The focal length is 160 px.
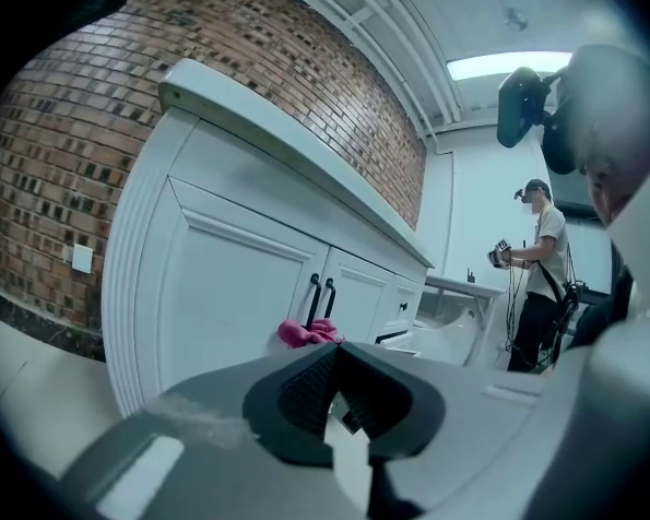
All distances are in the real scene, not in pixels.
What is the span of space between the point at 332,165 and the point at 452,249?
1682mm

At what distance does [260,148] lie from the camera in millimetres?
209

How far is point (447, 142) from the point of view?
5.151ft

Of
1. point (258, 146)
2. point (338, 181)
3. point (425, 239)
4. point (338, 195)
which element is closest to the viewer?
point (258, 146)

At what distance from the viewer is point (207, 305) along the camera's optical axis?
20.7 cm

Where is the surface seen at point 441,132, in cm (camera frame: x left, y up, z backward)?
(-161.2, 177.1, -163.0)

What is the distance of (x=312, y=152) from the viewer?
0.730 ft

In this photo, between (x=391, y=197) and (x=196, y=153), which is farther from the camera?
(x=391, y=197)

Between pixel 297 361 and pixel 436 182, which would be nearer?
pixel 297 361

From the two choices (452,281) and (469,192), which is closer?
(452,281)

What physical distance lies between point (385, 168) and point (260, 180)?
127.4 centimetres

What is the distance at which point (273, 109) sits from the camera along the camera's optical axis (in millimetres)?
172

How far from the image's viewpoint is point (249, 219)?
227 mm

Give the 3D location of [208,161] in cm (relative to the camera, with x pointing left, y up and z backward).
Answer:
(15.7, 13.1, -17.5)

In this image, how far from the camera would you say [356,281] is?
15.83 inches

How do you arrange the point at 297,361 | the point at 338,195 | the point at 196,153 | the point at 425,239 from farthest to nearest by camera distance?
the point at 425,239, the point at 338,195, the point at 196,153, the point at 297,361

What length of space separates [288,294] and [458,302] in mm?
1334

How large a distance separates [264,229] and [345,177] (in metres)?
0.166

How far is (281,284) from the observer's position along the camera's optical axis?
0.280m

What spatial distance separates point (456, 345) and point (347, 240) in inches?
40.21

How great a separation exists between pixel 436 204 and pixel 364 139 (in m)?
1.161

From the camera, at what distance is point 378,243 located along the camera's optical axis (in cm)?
43.3

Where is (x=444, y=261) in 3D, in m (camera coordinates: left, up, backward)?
(-1.172, -0.021, -1.410)
